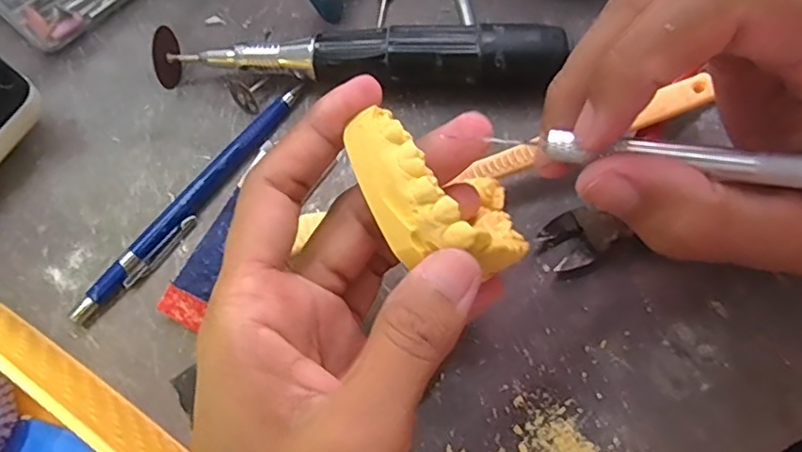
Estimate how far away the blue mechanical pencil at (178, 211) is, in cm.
24.3
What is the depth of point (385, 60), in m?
0.243
